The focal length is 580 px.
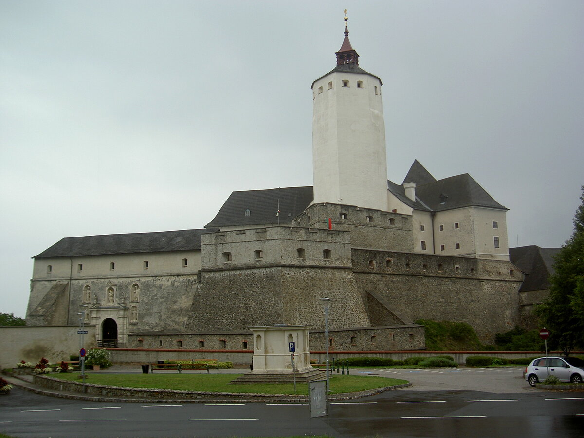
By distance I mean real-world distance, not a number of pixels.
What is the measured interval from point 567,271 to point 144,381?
65.7 ft

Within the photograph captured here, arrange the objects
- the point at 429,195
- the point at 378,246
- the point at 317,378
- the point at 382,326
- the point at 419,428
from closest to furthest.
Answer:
the point at 419,428 < the point at 317,378 < the point at 382,326 < the point at 378,246 < the point at 429,195

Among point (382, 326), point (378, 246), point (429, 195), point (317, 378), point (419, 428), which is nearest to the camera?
point (419, 428)

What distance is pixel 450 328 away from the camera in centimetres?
3916

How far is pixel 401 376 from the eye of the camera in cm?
2348

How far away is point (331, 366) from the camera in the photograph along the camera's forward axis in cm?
2573

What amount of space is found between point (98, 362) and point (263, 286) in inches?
393

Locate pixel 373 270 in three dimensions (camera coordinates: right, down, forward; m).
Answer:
(5.35, 3.40, 38.22)

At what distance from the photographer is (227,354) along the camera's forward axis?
1150 inches

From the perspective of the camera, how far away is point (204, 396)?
18844mm

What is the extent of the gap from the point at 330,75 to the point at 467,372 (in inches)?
1070

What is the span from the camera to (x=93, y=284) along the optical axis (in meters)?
44.8

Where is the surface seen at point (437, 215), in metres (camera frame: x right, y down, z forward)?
(11.81, -0.26, 47.16)

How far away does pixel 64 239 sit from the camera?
48.9m

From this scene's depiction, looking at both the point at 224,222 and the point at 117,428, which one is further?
the point at 224,222

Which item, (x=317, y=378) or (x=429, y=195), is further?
(x=429, y=195)

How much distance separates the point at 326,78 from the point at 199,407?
33.3 meters

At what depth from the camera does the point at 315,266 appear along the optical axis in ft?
116

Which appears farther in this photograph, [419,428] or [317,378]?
[317,378]

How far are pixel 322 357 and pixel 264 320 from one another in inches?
217

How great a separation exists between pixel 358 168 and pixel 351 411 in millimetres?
30127

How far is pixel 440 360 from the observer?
2861 cm

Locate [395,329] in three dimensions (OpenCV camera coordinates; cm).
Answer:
(582, 620, 3272)
